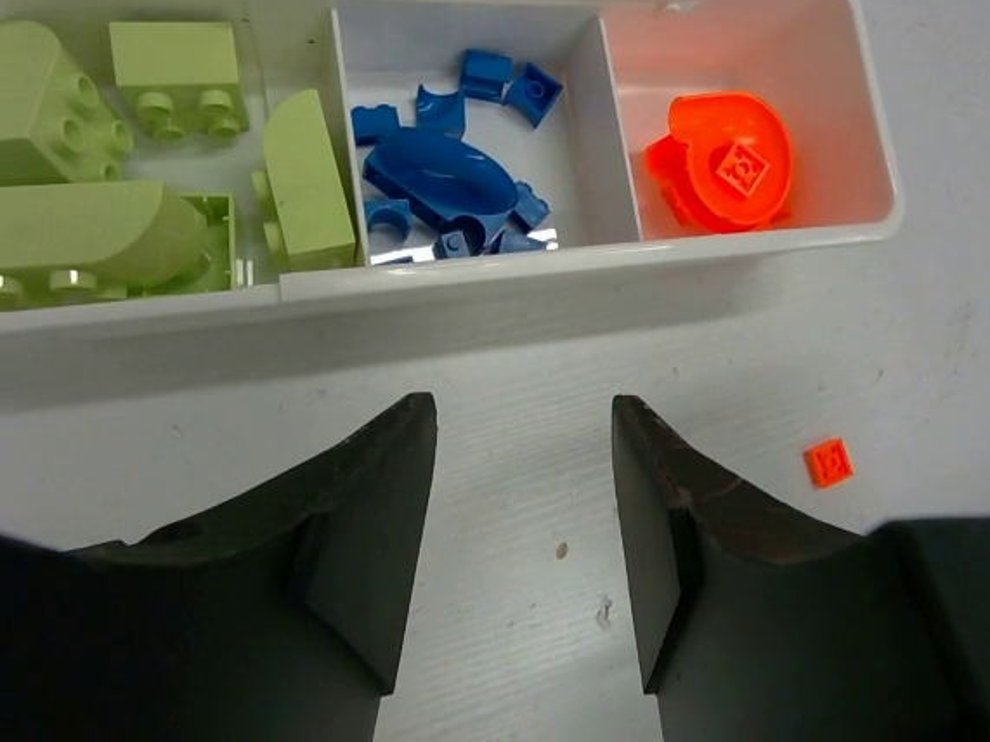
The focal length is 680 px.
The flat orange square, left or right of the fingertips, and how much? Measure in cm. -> Measured left/right from the fingertips, the flat orange square sits 11.8 centimeters to the right.
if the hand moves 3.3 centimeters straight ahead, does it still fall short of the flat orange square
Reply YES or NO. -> YES
